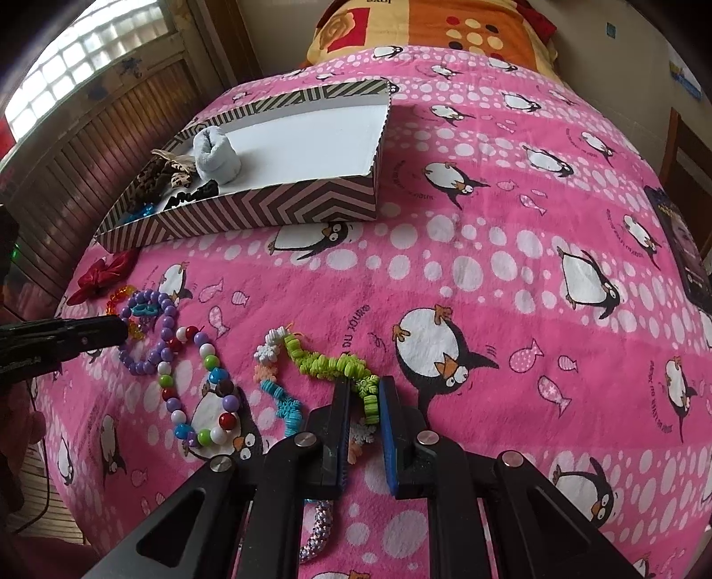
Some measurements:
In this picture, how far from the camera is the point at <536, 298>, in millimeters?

131 millimeters

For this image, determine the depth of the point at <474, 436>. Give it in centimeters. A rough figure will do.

11 centimeters

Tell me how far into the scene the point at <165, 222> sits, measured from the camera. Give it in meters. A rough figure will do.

0.18 meters

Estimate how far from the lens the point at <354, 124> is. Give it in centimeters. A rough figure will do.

24 centimeters

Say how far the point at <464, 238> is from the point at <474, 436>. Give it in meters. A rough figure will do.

0.11 meters

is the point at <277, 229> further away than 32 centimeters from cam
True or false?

False

